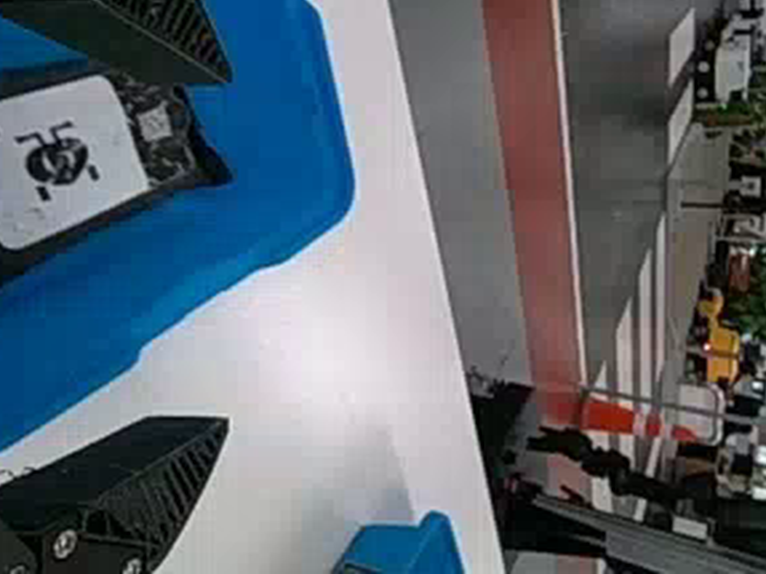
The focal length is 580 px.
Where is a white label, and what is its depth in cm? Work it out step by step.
Location: (49, 164)
Endpoints: (27, 98), (70, 227)
Apparent span = √((70 − 27)² + (227 − 98)²) = 136 px
Physical span ≈ 5.5 cm
Depth = focal length × physical span ÷ apparent span = 580 × 5.5 ÷ 136 = 23.5 cm
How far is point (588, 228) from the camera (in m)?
3.99
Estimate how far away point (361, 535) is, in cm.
51.2
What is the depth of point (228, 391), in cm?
38.3
